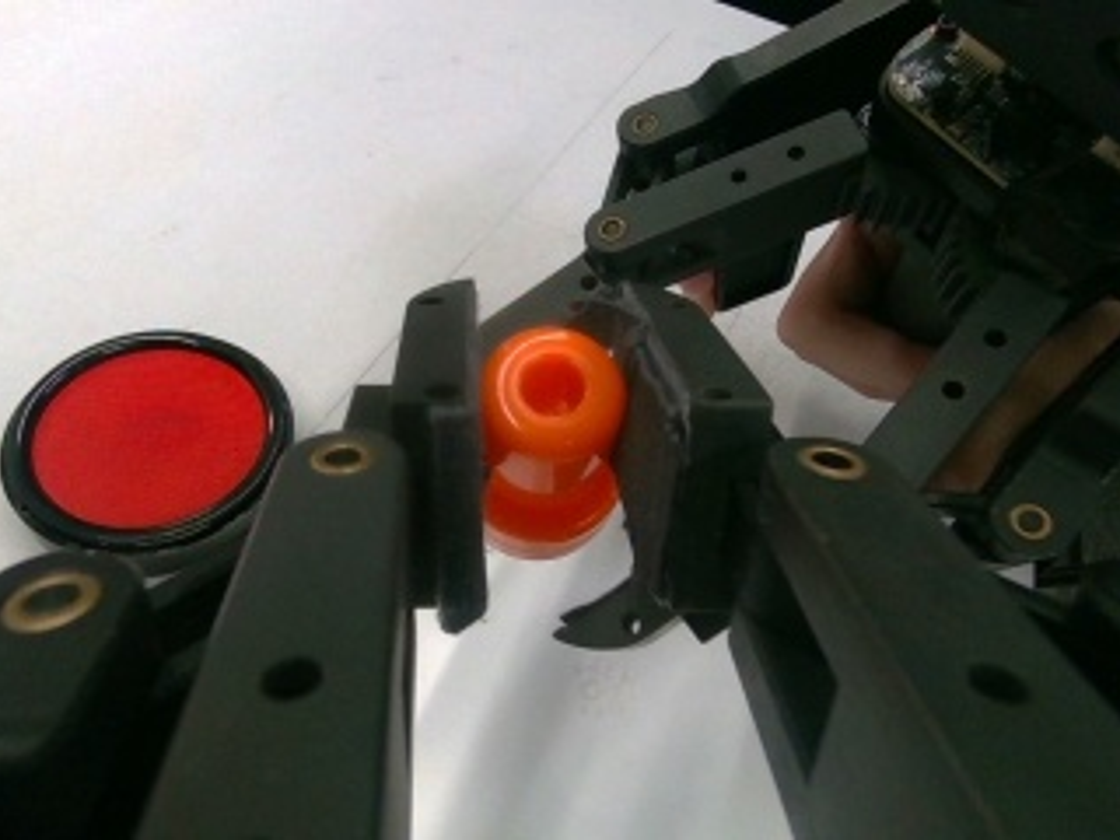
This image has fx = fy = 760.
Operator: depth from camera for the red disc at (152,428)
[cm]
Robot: around 19.0 centimeters
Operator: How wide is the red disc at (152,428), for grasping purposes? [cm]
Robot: around 5.4 centimeters
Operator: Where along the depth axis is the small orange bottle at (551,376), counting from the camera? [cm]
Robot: around 10.5 centimeters
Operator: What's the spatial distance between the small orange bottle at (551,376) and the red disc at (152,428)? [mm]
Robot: around 127 millimeters
